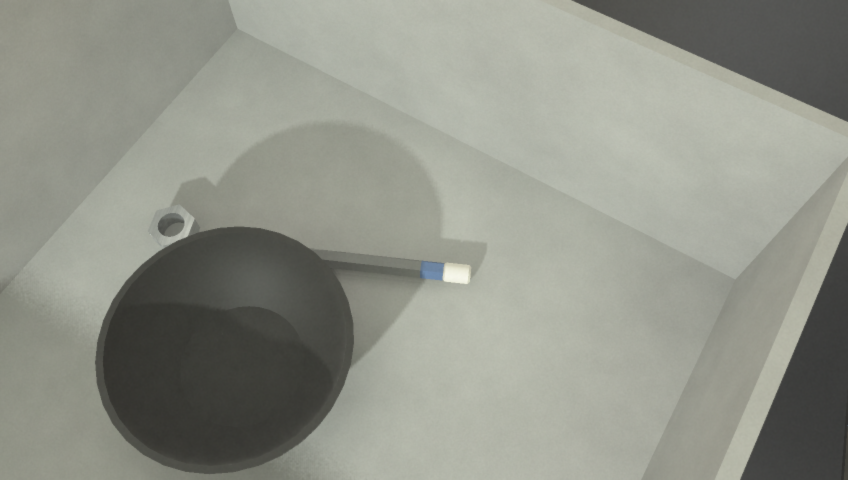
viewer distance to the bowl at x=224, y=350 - 0.347 metres
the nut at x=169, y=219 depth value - 0.374 metres
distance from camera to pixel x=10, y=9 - 0.293 metres
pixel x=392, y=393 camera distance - 0.342 metres
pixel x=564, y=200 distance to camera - 0.383 metres
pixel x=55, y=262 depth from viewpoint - 0.370 metres
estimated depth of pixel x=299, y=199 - 0.384 metres
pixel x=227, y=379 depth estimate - 0.341 metres
